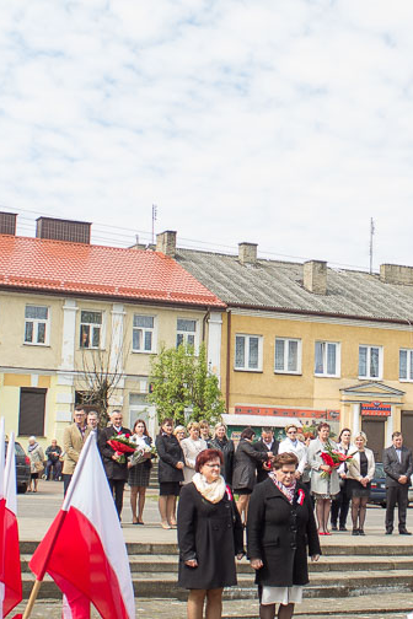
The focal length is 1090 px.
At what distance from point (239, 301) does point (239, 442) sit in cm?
2941

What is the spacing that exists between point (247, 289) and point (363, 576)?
3325 centimetres

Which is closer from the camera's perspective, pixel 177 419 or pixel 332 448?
pixel 332 448

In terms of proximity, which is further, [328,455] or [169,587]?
[328,455]

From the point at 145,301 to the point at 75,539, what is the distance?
3693cm

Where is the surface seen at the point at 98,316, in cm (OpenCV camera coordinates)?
(-413, 26, 4219)

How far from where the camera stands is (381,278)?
173 ft

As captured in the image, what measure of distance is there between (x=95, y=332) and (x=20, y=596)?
118 ft

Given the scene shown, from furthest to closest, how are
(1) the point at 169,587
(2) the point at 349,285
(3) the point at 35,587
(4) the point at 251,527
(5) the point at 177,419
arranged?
(2) the point at 349,285 > (5) the point at 177,419 > (1) the point at 169,587 > (4) the point at 251,527 > (3) the point at 35,587

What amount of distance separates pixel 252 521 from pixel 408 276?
46492mm

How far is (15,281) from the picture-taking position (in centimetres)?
4037

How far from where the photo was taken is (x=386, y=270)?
5294 cm

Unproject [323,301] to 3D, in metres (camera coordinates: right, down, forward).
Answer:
(5.12, -0.35, 47.25)

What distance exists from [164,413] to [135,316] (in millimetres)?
4209

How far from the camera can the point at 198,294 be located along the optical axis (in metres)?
44.0

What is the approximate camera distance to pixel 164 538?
1459 cm

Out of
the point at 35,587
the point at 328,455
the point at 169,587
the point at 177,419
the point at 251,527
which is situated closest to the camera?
the point at 35,587

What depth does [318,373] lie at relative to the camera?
45693mm

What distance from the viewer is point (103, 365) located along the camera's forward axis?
41500 mm

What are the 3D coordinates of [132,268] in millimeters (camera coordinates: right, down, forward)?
(-3057, -1700, 45091)

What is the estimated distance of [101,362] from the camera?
41.5m

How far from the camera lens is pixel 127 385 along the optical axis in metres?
42.0

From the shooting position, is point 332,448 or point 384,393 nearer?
point 332,448
